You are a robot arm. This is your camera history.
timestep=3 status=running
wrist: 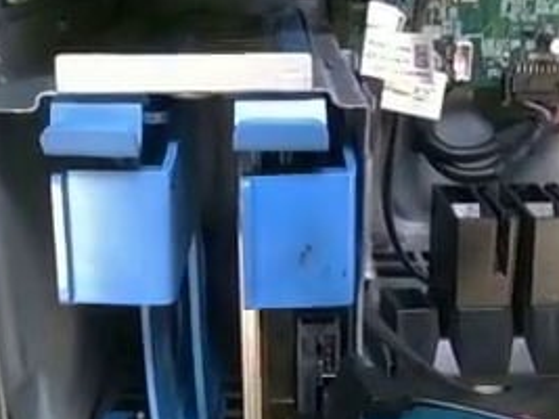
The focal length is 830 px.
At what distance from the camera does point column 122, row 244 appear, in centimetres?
15
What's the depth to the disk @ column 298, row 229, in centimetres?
15
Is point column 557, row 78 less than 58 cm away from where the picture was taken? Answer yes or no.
yes
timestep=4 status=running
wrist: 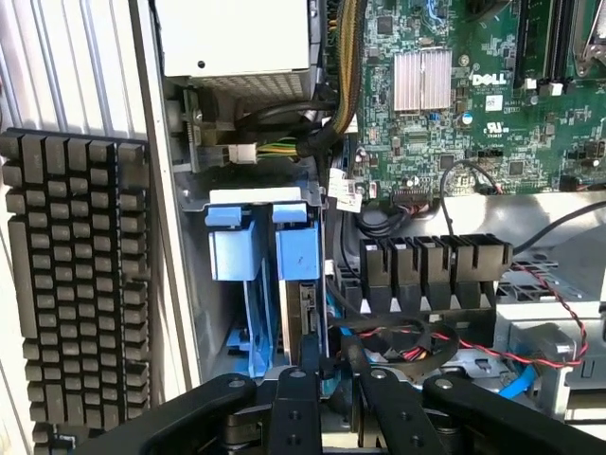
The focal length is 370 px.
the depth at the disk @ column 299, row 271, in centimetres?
19
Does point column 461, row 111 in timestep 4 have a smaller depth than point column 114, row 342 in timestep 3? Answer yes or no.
no
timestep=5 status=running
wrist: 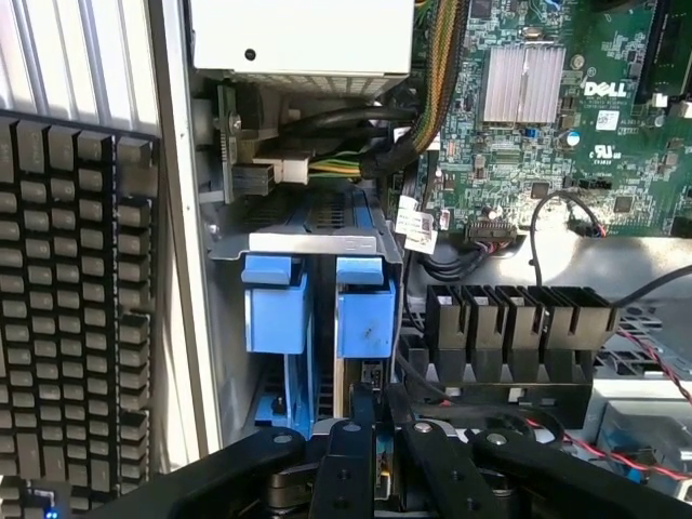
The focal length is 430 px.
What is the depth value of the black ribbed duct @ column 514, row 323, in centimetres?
23
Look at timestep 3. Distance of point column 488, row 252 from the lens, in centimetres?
22
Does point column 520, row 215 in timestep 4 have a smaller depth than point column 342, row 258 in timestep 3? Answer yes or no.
no
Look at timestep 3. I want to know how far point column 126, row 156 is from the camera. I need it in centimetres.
14
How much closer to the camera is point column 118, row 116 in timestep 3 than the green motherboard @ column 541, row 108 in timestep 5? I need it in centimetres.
11
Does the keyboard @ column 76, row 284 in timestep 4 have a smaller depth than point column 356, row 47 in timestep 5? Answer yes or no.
no
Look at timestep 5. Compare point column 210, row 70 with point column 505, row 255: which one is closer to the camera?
point column 210, row 70
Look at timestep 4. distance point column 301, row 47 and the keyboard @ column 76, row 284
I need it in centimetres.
30
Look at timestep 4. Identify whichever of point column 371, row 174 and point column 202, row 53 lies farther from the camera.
point column 371, row 174
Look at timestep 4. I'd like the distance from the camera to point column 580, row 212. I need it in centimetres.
28
